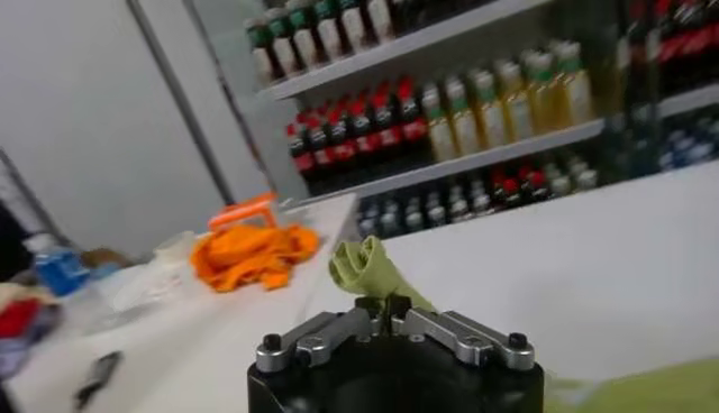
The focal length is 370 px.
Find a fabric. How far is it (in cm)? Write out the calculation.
Position in the image: (245, 254)
Edges: (191, 261), (313, 253)
Apparent size = √((313 - 191)² + (261 - 253)²) = 122 px
Actual size ≈ 22.7 cm
Depth = focal length × actual size / apparent size = 370 × 22.7 / 122 = 68.8 cm
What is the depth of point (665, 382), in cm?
27.2
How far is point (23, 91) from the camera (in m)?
1.879
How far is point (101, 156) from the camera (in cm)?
196.4
